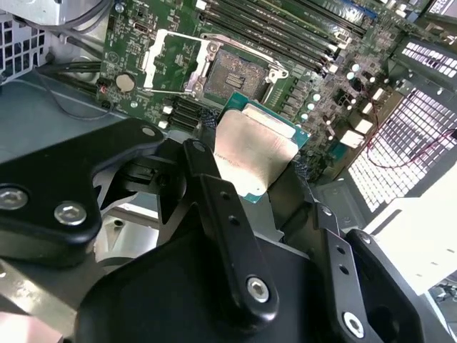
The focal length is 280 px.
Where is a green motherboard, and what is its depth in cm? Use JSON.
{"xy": [308, 58], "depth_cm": 30.1}
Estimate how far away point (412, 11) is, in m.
0.26
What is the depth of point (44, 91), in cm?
31.7
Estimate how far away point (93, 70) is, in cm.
32.3
